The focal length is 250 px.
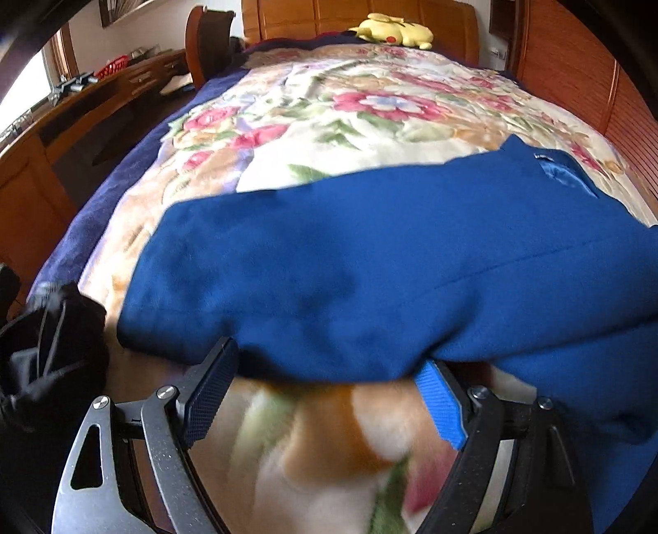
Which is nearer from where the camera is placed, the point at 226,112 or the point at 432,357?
the point at 432,357

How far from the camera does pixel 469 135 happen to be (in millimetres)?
269

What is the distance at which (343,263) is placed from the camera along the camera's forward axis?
0.390ft

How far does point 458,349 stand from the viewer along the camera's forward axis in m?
0.089

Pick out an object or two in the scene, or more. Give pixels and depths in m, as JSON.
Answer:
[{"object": "floral bedspread", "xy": [350, 115], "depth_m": 0.295}]

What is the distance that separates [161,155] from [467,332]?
1.313 ft

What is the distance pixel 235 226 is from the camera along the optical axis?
0.141 meters

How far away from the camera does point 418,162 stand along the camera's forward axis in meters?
0.218

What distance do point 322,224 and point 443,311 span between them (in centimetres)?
7.6

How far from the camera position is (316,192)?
0.502 feet

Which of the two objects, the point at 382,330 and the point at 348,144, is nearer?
the point at 382,330

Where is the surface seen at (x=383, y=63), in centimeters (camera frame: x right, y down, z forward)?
(22.6, -80.0, 68.4)

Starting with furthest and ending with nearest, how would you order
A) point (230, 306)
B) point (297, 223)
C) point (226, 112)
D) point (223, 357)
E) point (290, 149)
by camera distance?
1. point (226, 112)
2. point (290, 149)
3. point (297, 223)
4. point (230, 306)
5. point (223, 357)

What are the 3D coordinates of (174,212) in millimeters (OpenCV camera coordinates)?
(-107, -46, 158)

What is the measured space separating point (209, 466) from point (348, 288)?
0.112m

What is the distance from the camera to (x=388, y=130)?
0.261 metres

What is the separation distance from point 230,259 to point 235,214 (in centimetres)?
3.7

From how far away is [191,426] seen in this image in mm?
60
